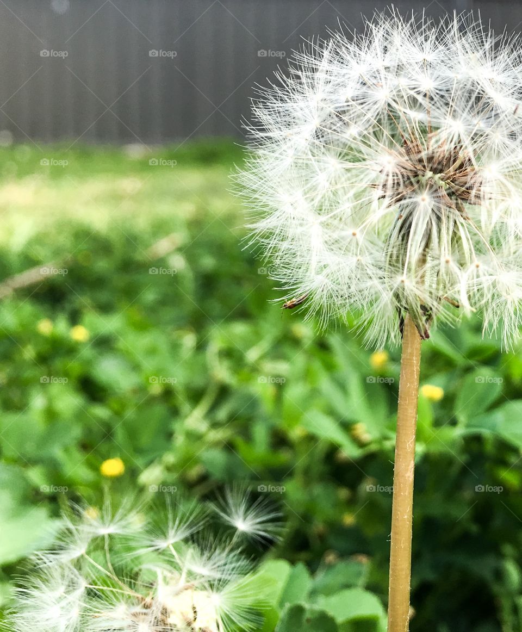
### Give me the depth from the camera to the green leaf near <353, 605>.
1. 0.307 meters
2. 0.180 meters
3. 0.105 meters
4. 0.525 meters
2.

